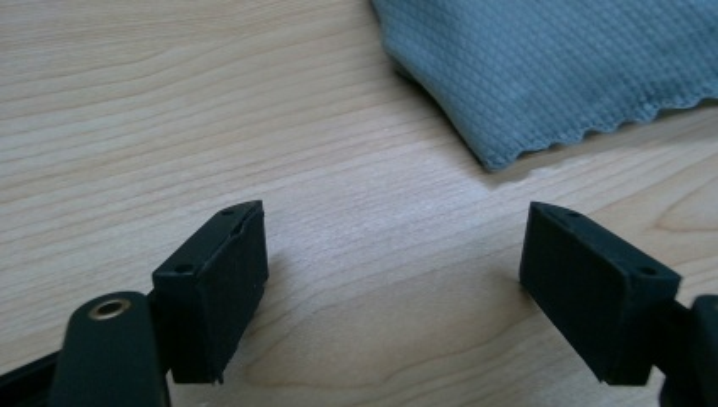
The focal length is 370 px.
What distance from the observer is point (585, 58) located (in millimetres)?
121

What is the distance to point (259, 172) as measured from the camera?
12.1 cm

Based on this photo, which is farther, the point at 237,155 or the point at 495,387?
the point at 237,155

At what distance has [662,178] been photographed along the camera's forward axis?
0.406 feet

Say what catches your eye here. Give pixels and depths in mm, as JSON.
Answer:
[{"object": "cloth", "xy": [551, 77], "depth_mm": 121}]

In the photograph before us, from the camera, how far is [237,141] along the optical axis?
0.127m

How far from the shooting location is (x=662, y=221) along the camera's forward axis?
0.116 metres

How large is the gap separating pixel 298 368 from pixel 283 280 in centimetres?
2.4

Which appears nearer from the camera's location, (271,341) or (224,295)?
(224,295)

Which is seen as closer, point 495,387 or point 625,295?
point 625,295

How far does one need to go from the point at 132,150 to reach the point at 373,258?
9.0 cm

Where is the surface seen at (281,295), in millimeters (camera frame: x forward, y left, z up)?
(101, 21, -25)

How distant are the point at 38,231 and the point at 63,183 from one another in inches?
0.66

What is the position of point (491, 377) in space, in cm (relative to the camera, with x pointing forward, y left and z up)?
(9.3, -3.4, -4.4)

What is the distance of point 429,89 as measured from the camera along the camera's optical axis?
127 mm

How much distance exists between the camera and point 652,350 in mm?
63

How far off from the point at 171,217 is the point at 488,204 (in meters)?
0.099

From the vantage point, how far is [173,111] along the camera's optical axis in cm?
13.3
